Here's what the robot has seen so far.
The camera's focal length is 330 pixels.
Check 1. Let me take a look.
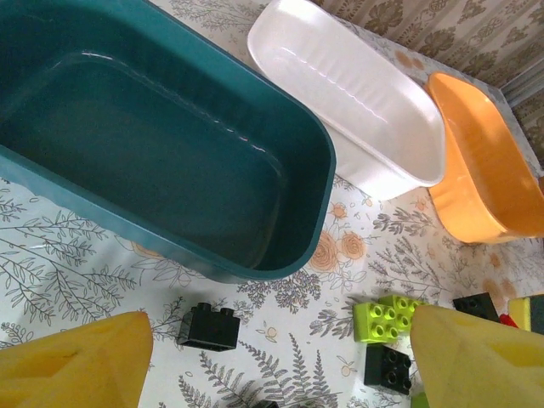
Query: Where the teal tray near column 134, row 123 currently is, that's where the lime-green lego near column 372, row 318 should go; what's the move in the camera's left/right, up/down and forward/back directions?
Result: 19.9 cm to the left, then 16.4 cm up, then 1.1 cm back
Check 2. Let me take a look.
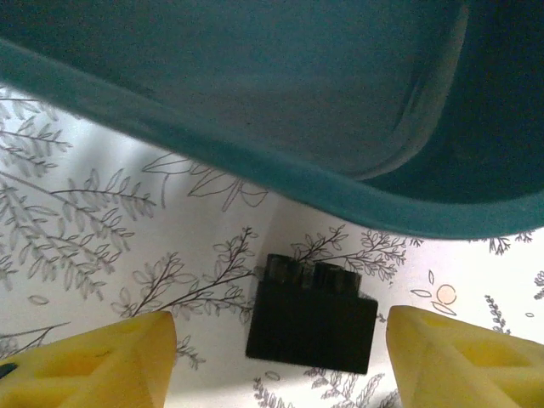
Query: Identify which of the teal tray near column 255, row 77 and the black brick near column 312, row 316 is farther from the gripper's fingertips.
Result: the teal tray
